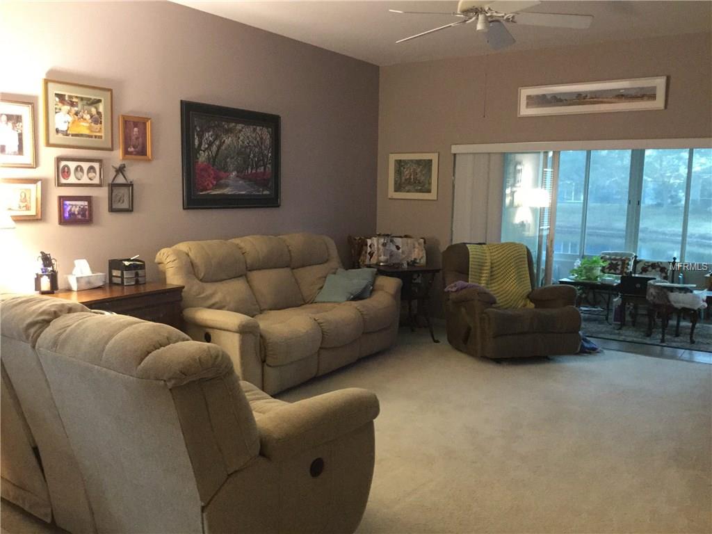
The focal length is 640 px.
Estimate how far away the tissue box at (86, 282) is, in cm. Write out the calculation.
Edge pixels: (68, 283), (106, 280)
Real size: about 26.5 cm
Size in the image = sqrt((106 - 68)^2 + (283 - 280)^2) = 38 px
Depth = focal length * real size / size in the image = 640 * 26.5 / 38 = 446.3 cm
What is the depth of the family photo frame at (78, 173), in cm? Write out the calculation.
Edge pixels: (54, 171), (103, 171)
Real size: about 33.1 cm
Size in the image = 103 - 54 = 49 px
Depth = focal length * real size / size in the image = 640 * 33.1 / 49 = 432.3 cm
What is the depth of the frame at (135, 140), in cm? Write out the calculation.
Edge pixels: (135, 115), (135, 160)
Real size: about 32.9 cm
Size in the image = 160 - 115 = 45 px
Depth = focal length * real size / size in the image = 640 * 32.9 / 45 = 467.9 cm
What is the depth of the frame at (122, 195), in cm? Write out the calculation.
Edge pixels: (121, 182), (121, 212)
Real size: about 22.3 cm
Size in the image = 212 - 182 = 30 px
Depth = focal length * real size / size in the image = 640 * 22.3 / 30 = 475.7 cm
